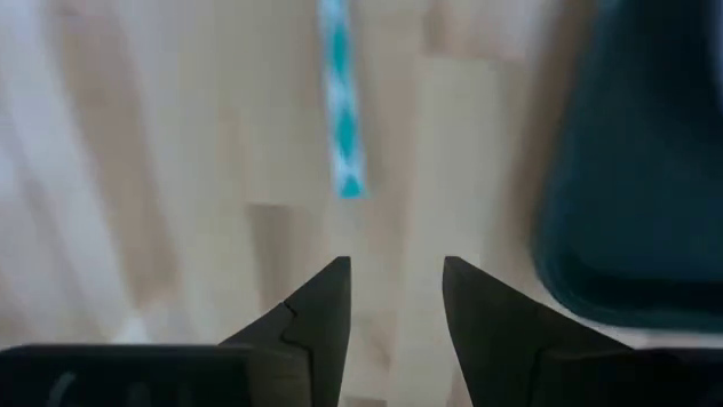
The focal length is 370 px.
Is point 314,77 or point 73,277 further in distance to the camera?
point 73,277

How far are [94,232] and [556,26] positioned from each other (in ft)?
0.864

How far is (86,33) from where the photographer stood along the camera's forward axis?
6.61 inches

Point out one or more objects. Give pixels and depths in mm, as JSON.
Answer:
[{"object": "tray", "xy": [635, 193], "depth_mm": 179}, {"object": "teal-striped handle", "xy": [341, 101], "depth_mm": 169}]

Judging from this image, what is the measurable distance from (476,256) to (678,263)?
0.342 ft

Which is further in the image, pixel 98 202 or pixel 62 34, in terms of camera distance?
pixel 98 202

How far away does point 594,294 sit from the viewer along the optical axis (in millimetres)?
193

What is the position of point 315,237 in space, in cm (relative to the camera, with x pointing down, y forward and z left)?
(1.9, 20.7, 2.6)

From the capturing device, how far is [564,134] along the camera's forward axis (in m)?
0.169

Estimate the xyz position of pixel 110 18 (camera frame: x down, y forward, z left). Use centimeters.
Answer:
(-8.2, 16.4, 11.2)

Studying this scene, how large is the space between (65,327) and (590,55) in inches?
13.81

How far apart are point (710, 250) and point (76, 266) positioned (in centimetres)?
36.2

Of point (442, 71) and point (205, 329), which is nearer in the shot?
point (442, 71)

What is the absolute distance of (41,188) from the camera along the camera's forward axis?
8.14 inches

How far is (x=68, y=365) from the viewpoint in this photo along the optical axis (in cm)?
3.5

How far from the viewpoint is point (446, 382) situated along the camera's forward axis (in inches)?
9.89

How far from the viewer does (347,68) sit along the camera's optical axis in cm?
16.2

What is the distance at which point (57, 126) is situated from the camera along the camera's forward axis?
189mm
